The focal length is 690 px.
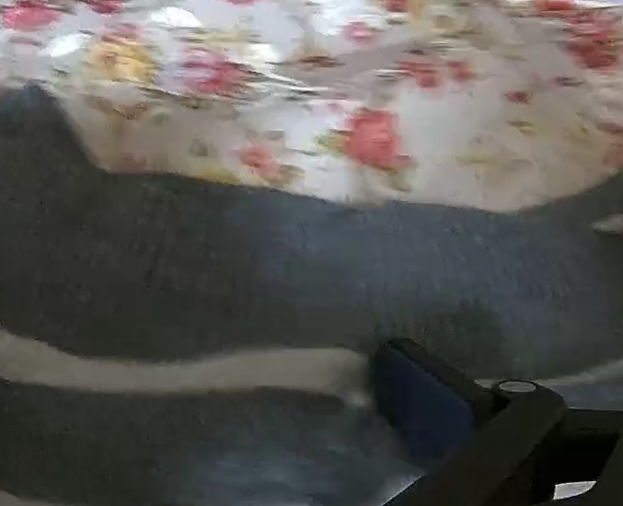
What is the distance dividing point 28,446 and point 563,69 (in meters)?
0.250

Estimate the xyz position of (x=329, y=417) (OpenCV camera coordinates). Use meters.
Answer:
(0.005, 0.036, 0.148)

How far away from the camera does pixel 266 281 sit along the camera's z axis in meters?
0.171

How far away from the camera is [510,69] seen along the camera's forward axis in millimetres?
261

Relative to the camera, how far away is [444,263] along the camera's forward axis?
187mm

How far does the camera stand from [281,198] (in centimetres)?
18.9

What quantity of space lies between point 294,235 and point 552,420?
101 millimetres

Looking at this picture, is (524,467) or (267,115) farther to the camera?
(267,115)

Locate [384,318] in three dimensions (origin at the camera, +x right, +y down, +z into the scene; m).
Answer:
(0.018, 0.016, 0.170)

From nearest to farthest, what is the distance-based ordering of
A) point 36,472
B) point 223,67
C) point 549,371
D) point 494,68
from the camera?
point 36,472 → point 549,371 → point 223,67 → point 494,68

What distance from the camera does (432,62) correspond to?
0.788ft

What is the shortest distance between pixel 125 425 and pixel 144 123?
10.3 cm

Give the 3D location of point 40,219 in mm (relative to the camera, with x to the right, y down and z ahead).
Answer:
(-69, -8, 166)

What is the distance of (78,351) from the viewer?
145 mm

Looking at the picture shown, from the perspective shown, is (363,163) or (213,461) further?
(363,163)

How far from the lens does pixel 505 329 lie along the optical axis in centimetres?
17.6

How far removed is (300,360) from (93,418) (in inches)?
1.91

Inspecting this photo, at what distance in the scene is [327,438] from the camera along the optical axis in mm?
145

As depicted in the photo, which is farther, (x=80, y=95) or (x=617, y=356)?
(x=80, y=95)

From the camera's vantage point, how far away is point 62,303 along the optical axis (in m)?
0.153

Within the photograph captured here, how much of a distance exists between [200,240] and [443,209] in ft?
0.239

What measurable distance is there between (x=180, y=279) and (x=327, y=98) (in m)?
0.084

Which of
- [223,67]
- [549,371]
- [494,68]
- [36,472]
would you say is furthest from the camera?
[494,68]
